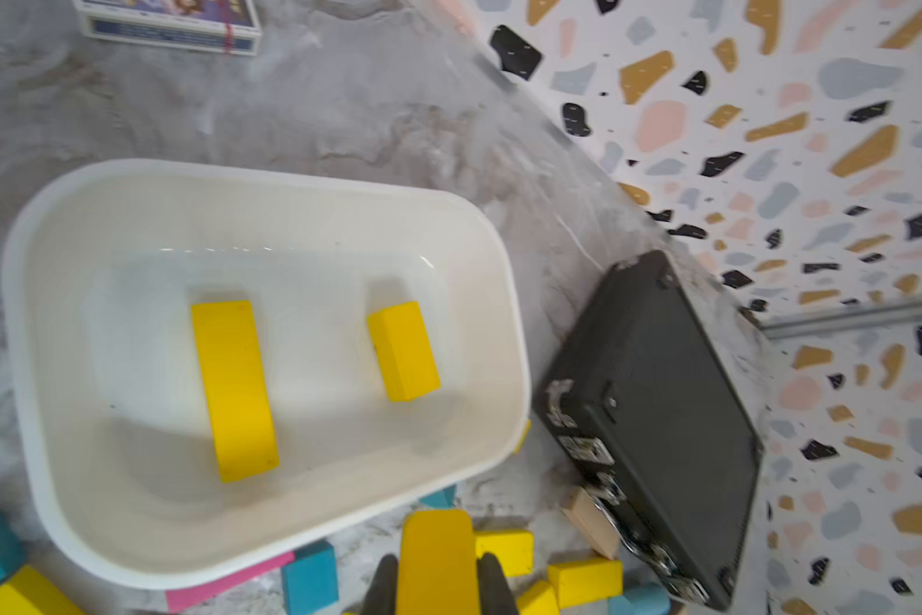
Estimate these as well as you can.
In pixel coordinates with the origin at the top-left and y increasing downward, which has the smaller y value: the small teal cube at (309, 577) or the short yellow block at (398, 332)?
the short yellow block
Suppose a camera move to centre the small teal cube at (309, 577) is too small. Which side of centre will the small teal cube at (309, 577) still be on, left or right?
left
